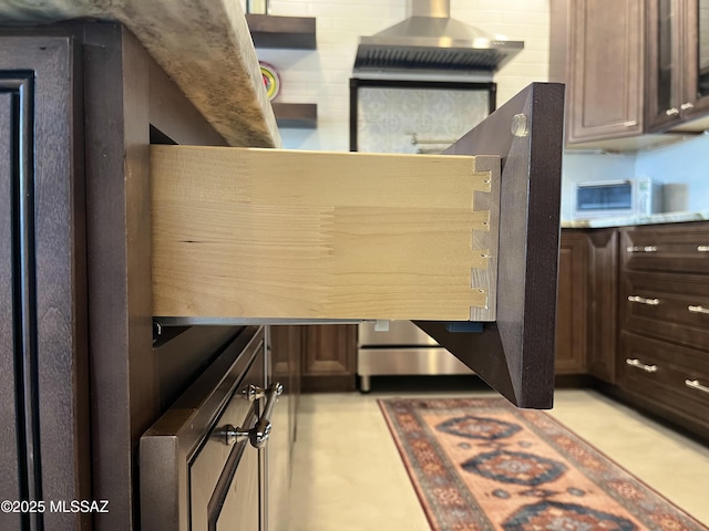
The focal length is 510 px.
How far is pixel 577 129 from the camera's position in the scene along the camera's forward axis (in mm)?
2791

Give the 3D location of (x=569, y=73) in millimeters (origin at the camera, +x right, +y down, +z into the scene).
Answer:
(1179, -1052, 2818)

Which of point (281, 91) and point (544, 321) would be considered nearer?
point (544, 321)

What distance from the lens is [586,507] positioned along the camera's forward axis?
1.43 metres

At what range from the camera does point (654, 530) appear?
1.32 meters

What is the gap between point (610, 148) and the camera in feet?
9.90

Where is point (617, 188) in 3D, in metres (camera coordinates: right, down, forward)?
(1.45, -0.42, 2.84)

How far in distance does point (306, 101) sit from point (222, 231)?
269cm

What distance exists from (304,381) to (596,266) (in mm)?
1557

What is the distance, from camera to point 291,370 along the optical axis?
1.45 m

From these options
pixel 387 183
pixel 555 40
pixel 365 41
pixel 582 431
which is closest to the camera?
pixel 387 183

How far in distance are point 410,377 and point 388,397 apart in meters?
0.42

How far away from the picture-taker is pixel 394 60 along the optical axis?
2.82 m

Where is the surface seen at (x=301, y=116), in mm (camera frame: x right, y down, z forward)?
(-276, -780, 2697)

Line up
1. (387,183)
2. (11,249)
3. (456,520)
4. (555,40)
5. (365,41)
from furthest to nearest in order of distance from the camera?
(555,40), (365,41), (456,520), (387,183), (11,249)

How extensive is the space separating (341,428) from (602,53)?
7.55 feet

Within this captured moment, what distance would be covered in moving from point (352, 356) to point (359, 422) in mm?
494

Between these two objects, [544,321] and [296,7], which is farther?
[296,7]

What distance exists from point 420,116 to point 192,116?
8.48 feet

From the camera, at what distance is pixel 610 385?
253 cm

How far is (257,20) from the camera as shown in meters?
2.56

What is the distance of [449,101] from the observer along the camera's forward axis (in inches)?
119

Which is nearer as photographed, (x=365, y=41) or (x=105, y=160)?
(x=105, y=160)
